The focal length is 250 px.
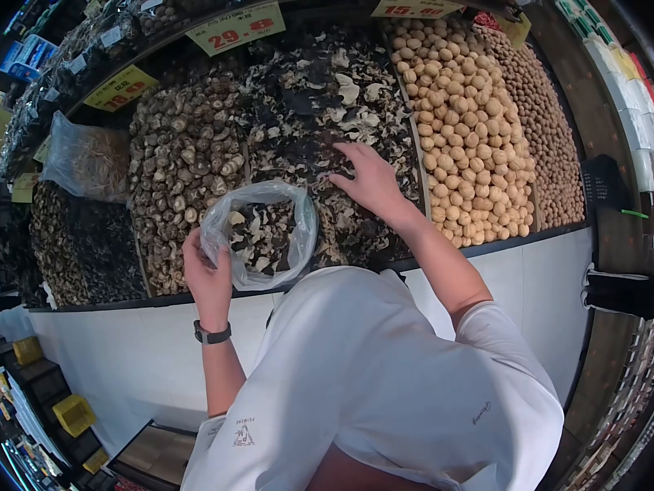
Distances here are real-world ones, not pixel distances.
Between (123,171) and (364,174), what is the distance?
0.64m

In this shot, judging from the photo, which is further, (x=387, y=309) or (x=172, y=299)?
(x=172, y=299)

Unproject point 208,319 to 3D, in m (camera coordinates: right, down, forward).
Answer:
(-0.186, 0.116, 0.353)

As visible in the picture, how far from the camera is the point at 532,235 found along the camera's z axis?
0.60 m

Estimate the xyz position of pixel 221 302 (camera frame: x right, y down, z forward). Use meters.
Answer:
(-0.162, 0.087, 0.355)

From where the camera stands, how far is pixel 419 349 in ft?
0.79

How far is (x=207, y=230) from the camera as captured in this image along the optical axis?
1.294 ft

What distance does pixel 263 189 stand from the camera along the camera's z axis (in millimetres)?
411

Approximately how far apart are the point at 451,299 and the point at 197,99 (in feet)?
2.33

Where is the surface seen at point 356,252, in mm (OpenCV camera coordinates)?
(73, 17, 612)

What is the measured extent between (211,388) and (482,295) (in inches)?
19.72

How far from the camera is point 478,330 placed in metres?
0.28

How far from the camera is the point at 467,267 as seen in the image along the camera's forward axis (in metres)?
0.38

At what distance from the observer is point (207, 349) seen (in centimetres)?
36.3

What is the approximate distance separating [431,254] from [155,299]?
79.1 centimetres

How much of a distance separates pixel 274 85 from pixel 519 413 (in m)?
0.70

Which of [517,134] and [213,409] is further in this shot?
[517,134]

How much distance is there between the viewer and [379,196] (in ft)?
1.31

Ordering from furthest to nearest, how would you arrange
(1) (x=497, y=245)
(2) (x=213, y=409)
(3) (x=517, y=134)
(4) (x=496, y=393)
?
(1) (x=497, y=245) → (3) (x=517, y=134) → (2) (x=213, y=409) → (4) (x=496, y=393)

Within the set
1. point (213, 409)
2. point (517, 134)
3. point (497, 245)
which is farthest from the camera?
point (497, 245)

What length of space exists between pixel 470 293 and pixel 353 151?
31.6 cm

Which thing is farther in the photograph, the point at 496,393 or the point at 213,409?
the point at 213,409

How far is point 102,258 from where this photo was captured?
0.57 metres
